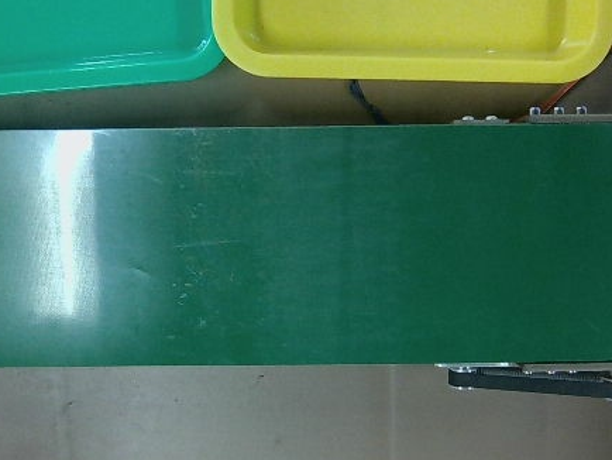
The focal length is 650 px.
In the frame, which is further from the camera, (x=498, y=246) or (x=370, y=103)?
(x=370, y=103)

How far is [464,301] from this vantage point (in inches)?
15.77

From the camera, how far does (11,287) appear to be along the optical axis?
420 millimetres

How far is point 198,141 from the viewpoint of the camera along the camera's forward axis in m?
0.404

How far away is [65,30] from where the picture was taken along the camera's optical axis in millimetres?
472

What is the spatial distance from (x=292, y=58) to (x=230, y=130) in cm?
7.3

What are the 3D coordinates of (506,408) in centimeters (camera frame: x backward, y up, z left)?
(-47.9, -13.5, -15.2)

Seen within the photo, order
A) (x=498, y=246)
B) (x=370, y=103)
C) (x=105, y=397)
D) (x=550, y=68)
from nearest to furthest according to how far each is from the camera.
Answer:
(x=498, y=246) → (x=550, y=68) → (x=370, y=103) → (x=105, y=397)

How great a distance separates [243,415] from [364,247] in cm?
18.0

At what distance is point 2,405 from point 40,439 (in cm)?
3.8

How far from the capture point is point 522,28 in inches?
17.84

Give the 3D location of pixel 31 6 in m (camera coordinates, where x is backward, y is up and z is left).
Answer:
(-0.472, 0.154, 0.188)

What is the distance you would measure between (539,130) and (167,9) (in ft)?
0.870

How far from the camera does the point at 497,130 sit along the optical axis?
0.390m

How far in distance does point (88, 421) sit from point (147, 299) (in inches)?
5.88

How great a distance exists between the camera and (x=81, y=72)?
1.468ft

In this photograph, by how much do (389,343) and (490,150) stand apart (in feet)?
0.441

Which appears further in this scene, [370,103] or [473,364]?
[370,103]

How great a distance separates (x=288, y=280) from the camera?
408mm

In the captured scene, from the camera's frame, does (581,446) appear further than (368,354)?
Yes

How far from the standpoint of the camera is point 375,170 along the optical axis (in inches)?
15.65

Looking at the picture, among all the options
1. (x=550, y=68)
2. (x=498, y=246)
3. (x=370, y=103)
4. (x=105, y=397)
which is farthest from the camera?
(x=105, y=397)

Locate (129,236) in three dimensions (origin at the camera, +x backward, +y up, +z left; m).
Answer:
(-0.412, -0.004, 0.109)
